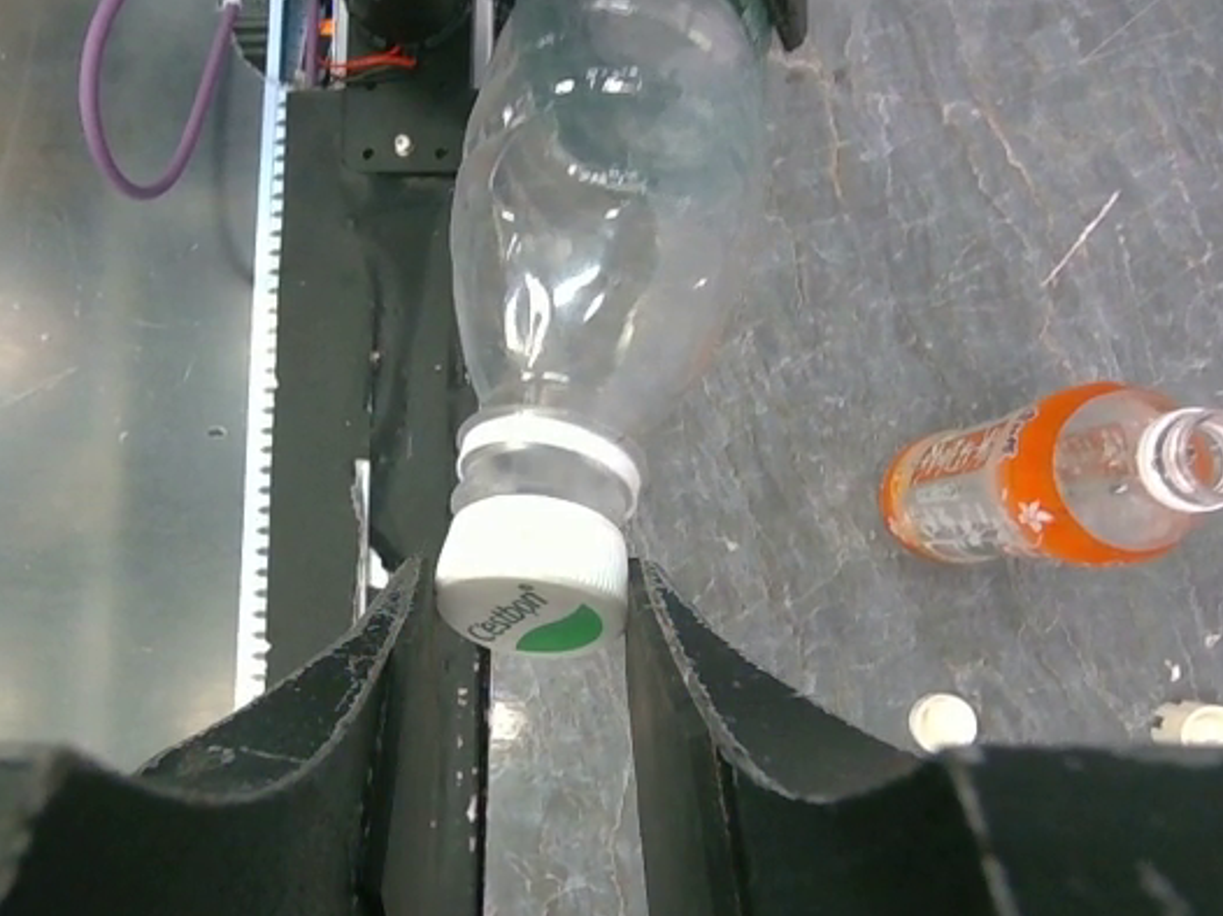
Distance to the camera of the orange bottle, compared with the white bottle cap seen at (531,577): farther.
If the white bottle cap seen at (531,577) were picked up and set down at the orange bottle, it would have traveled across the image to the right.
